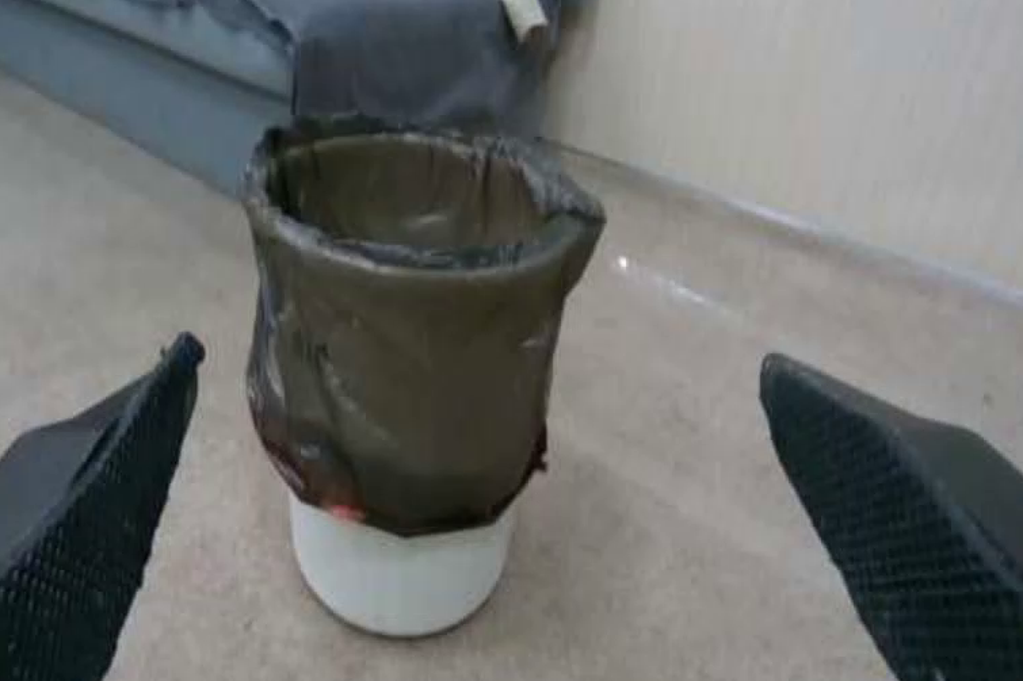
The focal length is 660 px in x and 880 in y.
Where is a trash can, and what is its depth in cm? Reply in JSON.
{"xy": [405, 372], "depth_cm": 42.3}
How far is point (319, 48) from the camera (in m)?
0.959
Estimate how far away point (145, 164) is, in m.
1.285
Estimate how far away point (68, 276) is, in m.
0.929
